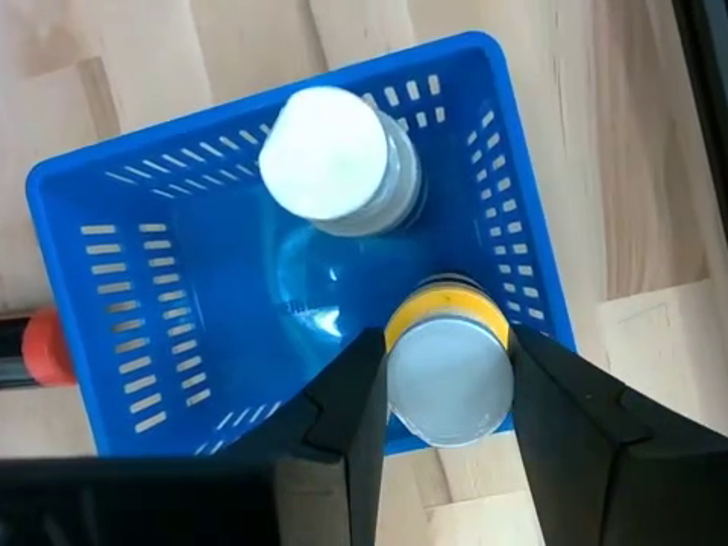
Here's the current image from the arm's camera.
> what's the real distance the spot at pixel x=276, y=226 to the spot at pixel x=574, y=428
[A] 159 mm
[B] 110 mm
A
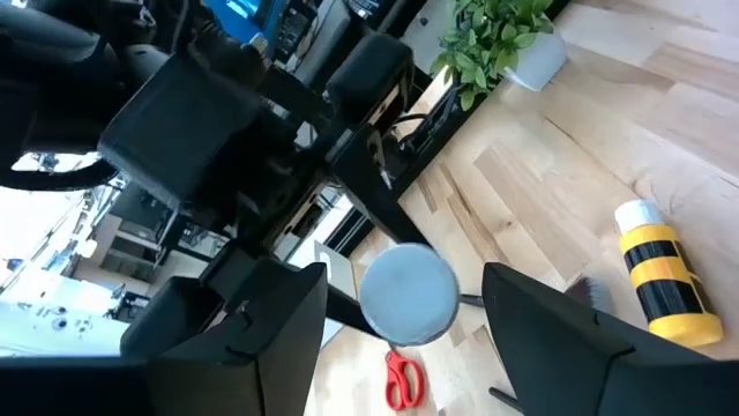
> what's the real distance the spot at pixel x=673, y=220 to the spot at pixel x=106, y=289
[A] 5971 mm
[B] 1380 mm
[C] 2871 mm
A
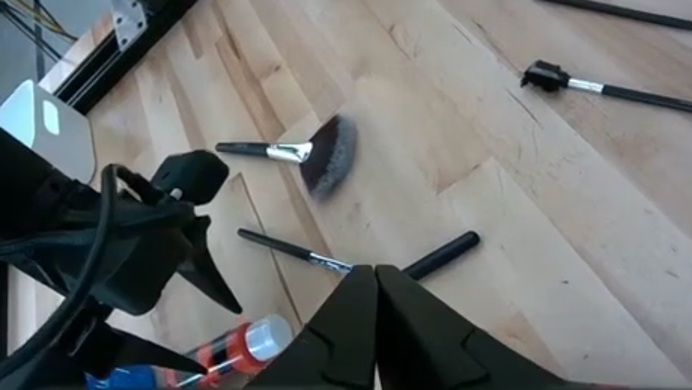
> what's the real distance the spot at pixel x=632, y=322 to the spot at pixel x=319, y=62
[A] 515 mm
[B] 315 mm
B
